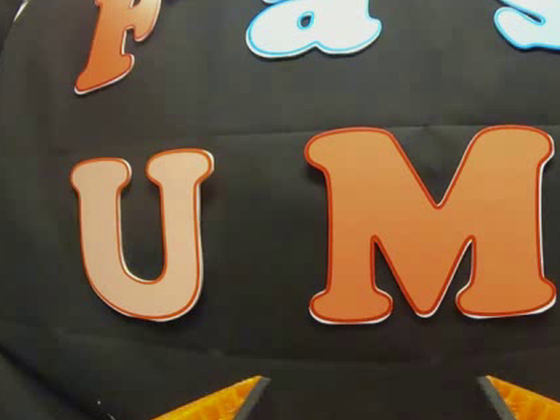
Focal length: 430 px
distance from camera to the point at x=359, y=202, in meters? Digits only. 0.632
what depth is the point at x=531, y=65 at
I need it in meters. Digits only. 0.559
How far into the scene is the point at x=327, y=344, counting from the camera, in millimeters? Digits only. 657
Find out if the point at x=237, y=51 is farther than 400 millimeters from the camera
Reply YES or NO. YES
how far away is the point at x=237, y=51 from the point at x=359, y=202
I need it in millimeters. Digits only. 396
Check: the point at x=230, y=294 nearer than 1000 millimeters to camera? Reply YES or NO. YES
